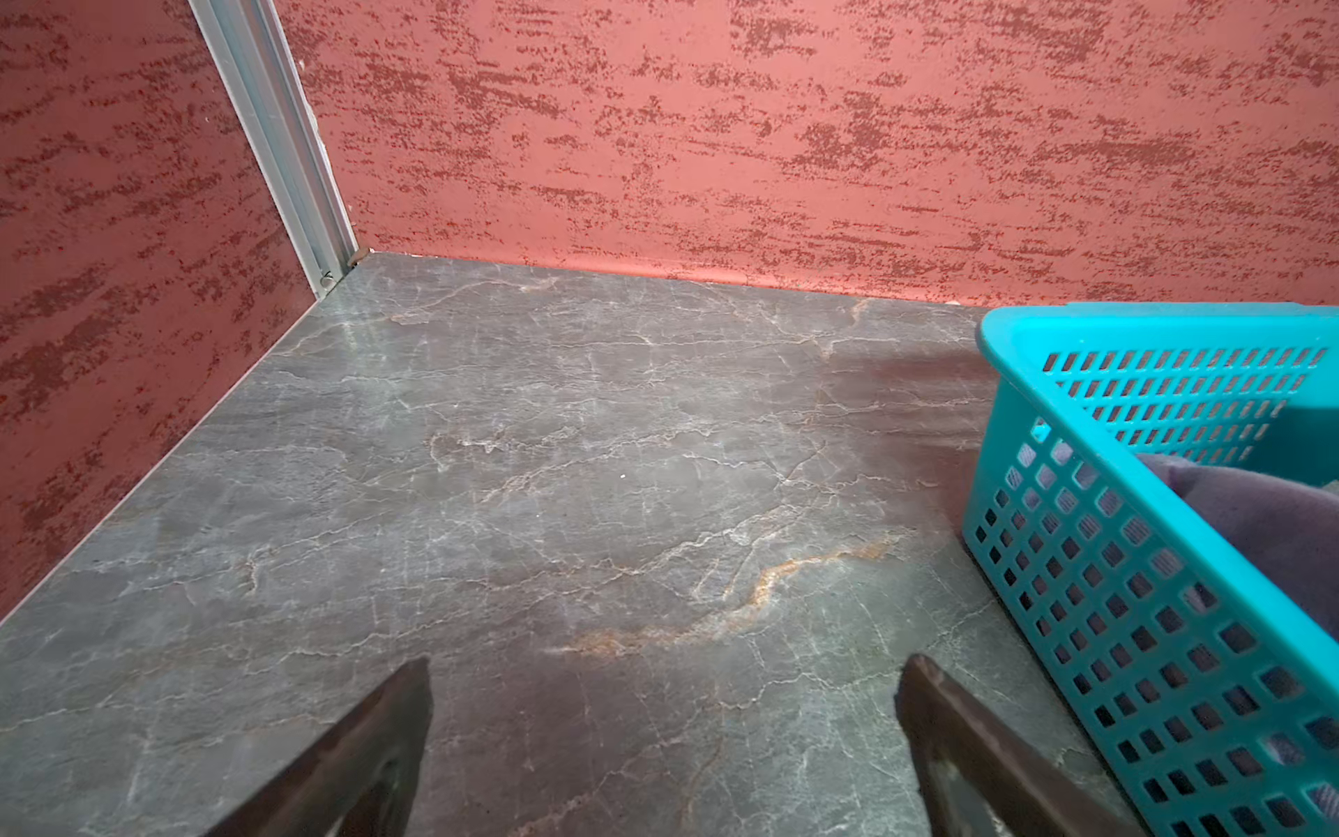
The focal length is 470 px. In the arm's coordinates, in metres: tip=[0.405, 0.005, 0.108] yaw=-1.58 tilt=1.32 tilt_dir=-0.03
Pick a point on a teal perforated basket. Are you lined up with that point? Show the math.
Teal perforated basket: at (1188, 660)
Spot straight below the gripper: (638, 805)
Gap right in the image ~ 0.160 m
Gap up in the image ~ 0.021 m
Image right, in the arm's axes = (cos(yaw), sin(yaw)) = (cos(-1.58), sin(-1.58)) = (-0.009, -1.000)
Image up, in the arm's axes = (-sin(yaw), cos(yaw)) = (1.000, -0.009)
Move = gap right * image right + gap up * image up = 0.160 * (-0.009, -1.000) + 0.021 * (1.000, -0.009) = (0.020, -0.160) m
Target = tip + move = (0.405, 0.005) + (0.020, -0.160) = (0.425, -0.155) m
Distance to move = sqrt(0.020**2 + (-0.160)**2) = 0.161 m
Lined up (within 0.02 m)? 0.161 >= 0.02, so no
